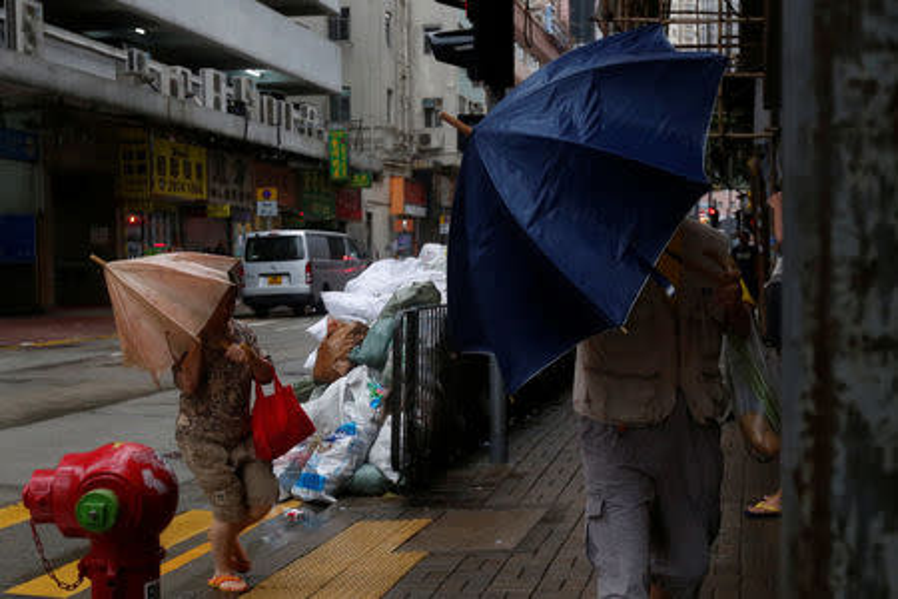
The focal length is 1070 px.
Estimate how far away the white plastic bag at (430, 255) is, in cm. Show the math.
Endpoints: (417, 256), (446, 256)
Actual size ≈ 27.8 cm
Size in pixels = 446 − 417 = 29 px
Depth = focal length × actual size ÷ size in pixels = 1070 × 27.8 ÷ 29 = 1025.7 cm
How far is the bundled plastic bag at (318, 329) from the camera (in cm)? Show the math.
Endpoints: (306, 333), (328, 316)
Actual size ≈ 22.3 cm
Size in pixels = √((328 − 306)² + (333 − 316)²) = 28 px
Depth = focal length × actual size ÷ size in pixels = 1070 × 22.3 ÷ 28 = 852.2 cm
